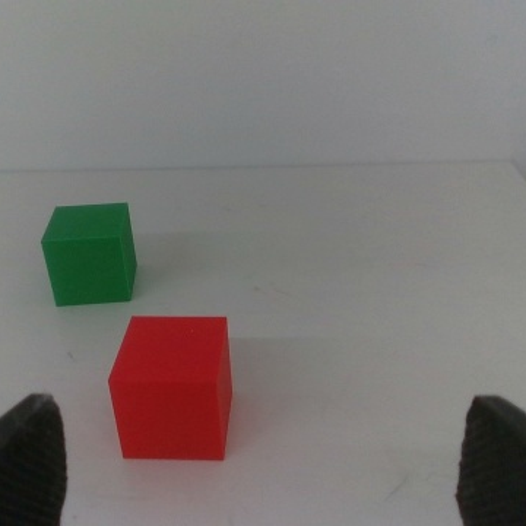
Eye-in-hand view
**Question:** If a vertical crop line were drawn between the green cube at (89, 252) and the red cube at (174, 387), which side, right or left, should you keep to retain the red cube at (174, 387)?
**Answer:** Right.

**Question:** To tow the red cube at (174, 387) over to the green cube at (89, 252), which way should the robot drag it, right or left?
**Answer:** Left.

